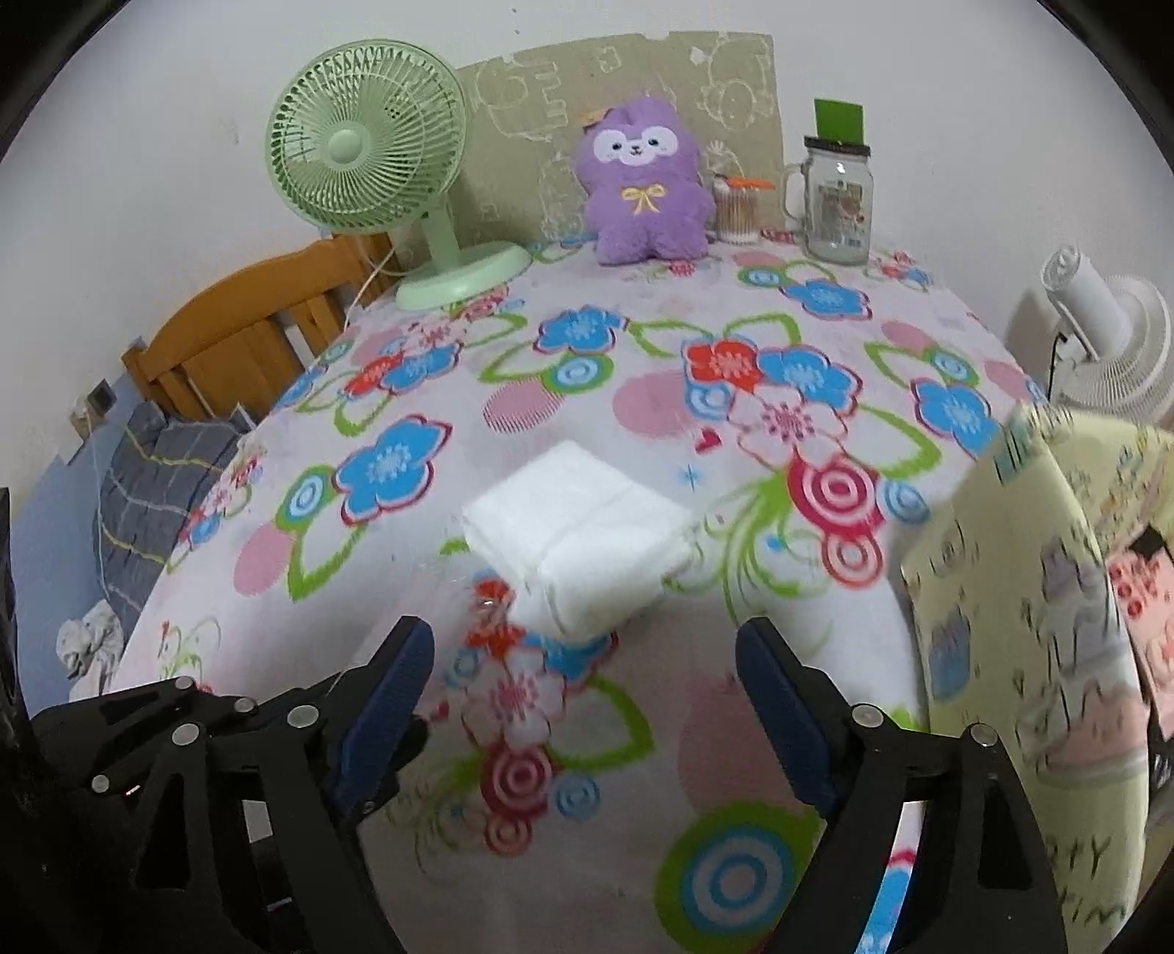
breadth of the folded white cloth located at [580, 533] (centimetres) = 7.2
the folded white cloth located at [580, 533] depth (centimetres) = 17.1
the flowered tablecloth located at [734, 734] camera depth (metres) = 0.135
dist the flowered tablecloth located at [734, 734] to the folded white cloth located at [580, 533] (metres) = 0.094
